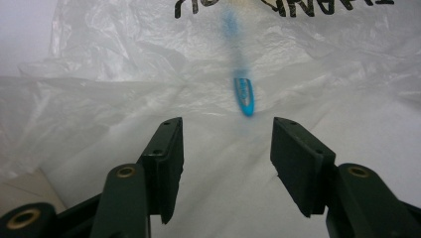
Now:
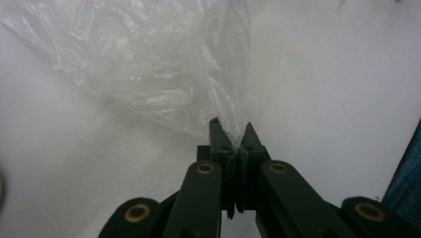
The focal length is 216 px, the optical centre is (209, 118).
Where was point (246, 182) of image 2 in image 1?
on the gripper
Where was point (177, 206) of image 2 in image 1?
on the gripper
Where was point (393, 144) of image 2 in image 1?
out of view
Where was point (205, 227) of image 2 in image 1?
on the gripper
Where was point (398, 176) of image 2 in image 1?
out of view
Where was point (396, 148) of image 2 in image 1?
out of view
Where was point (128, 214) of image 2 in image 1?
on the gripper
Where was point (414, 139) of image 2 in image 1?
out of view
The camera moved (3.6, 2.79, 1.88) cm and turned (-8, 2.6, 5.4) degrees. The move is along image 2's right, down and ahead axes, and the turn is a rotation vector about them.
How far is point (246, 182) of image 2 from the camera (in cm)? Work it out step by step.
Match in image 1: it moves with the camera, so can't triangulate
Depth ≈ 7.8 cm
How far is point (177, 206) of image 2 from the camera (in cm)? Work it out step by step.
Match in image 1: it moves with the camera, so can't triangulate
Depth ≈ 5.6 cm
